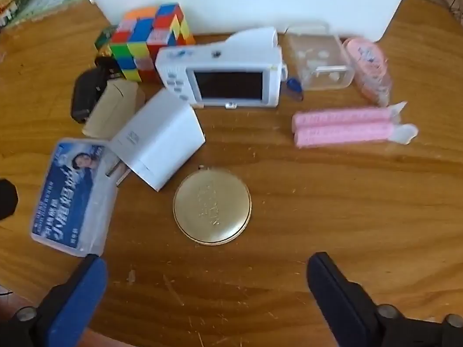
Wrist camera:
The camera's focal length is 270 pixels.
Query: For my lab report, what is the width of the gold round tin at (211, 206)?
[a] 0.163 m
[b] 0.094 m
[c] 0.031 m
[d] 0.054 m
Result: [d]
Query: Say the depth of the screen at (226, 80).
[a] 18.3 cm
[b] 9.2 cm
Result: [a]
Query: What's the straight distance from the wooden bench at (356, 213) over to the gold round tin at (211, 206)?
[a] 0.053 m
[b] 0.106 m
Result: [b]
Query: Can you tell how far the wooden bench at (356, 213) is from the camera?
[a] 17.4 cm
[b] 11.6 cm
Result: [a]
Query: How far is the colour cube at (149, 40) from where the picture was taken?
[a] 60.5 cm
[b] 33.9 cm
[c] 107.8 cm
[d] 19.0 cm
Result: [d]
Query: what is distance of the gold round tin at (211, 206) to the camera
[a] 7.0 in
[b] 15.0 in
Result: [a]
